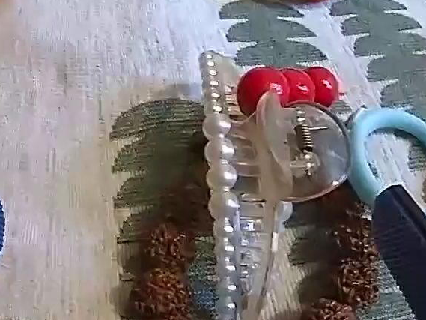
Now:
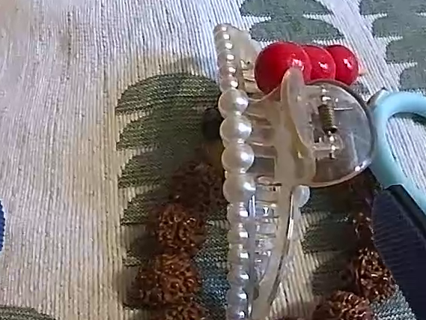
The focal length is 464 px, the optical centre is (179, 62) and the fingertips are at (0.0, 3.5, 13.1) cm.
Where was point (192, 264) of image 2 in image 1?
[183, 277]
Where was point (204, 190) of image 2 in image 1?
[192, 208]
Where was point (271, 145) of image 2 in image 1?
[255, 164]
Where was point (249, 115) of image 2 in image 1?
[233, 136]
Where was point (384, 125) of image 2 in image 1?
[362, 142]
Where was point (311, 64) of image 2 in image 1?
[289, 86]
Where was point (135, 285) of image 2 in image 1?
[131, 298]
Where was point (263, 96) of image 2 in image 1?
[245, 118]
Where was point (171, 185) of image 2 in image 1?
[162, 205]
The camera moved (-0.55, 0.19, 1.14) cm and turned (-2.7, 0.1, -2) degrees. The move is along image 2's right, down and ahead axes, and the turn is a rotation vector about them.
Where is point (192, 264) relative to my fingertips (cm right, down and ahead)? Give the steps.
Match in image 1: (183, 277)
Lens distortion: too large to triangulate
Estimated depth ≈ 13.6 cm
Right of the camera ≈ 0.4 cm
Down from the camera ≈ 6.3 cm
Offset = (right, down, depth) − fingertips = (0.4, 6.3, 13.6) − (0.0, 3.5, 13.1) = (0.4, 2.8, 0.5) cm
Between the fingers? no
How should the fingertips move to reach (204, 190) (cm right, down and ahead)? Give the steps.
Match in image 1: (192, 208)
Lens distortion: small
Corrected for the turn = (192, 208) rotated by (2.7, -0.1, 2) degrees = (186, 185)
Shift in x = 186 − 204 = -18 px
Pixels from centre = 186 − 179 = 7 px
Depth = (focal length × move right − pixels from centre × move ahead) ÷ shift = (464 × (-0.55) − 7 × 1.14) ÷ (-18) = (-255.2 − 7.98) ÷ (-18) = -263.18 ÷ (-18) = 14.6 cm
Right of the camera ≈ 0.8 cm
Down from the camera ≈ 4.2 cm
Offset = (right, down, depth) − fingertips = (0.8, 4.2, 14.6) − (0.0, 3.5, 13.1) = (0.8, 0.7, 1.5) cm
Between the fingers? maybe
